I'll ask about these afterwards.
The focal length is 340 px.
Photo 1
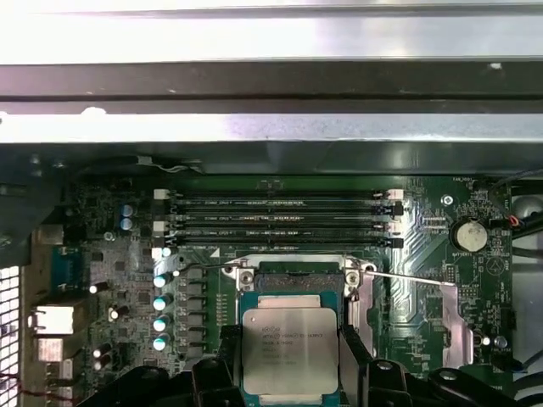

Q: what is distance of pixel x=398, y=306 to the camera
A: about 22.4 cm
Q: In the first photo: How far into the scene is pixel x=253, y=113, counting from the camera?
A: about 7.9 cm
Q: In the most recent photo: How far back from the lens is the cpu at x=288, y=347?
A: about 14.9 cm
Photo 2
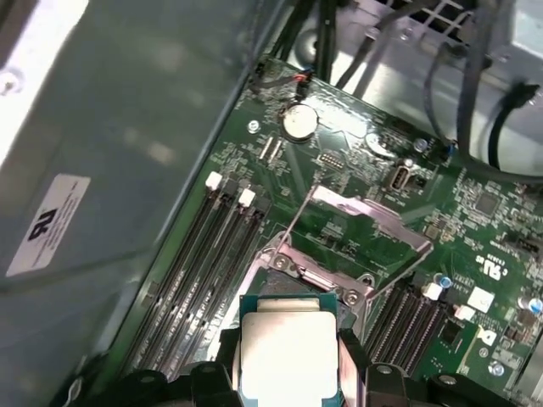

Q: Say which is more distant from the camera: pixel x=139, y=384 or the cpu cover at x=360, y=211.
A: the cpu cover at x=360, y=211
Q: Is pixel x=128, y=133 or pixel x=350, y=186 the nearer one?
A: pixel x=128, y=133
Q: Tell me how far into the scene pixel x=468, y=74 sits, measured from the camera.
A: about 14.0 cm
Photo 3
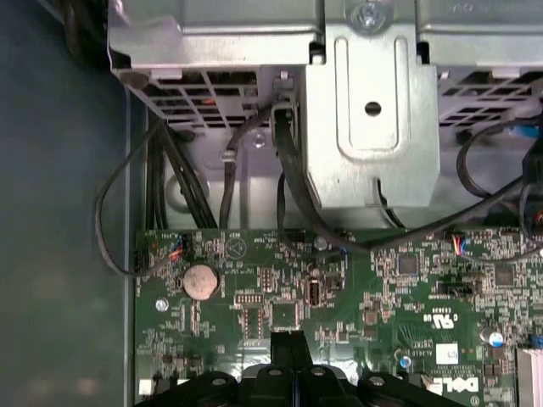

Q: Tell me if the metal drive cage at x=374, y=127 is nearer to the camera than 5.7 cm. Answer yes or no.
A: no
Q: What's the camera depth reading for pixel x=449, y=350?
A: about 19.8 cm
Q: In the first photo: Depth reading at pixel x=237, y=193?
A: about 22.6 cm
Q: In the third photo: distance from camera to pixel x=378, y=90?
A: about 12.2 cm
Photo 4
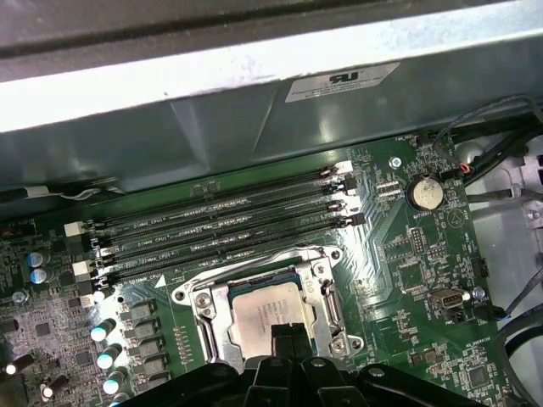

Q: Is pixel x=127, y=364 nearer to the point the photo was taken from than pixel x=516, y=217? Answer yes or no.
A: yes
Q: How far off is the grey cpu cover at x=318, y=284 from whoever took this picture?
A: about 19.6 cm
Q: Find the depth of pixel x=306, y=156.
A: about 19.9 cm
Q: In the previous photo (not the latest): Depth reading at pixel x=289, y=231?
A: about 20.0 cm
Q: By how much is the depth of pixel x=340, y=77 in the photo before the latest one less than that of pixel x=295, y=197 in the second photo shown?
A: 8.0 cm
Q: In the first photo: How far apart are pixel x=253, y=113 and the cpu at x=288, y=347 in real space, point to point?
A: about 11.1 cm
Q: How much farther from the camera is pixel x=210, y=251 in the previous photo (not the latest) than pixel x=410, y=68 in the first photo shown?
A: 12.5 cm
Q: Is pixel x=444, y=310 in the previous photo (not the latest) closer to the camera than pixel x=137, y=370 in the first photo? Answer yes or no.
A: no
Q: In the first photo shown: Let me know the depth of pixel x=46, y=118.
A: about 8.0 cm
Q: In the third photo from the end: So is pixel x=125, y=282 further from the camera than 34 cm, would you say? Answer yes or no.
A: no
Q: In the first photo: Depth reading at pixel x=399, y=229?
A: about 20.7 cm
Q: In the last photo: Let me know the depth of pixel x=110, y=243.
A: about 18.4 cm
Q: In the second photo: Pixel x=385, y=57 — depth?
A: about 21.8 cm
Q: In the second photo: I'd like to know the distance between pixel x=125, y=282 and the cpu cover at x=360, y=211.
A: about 13.9 cm
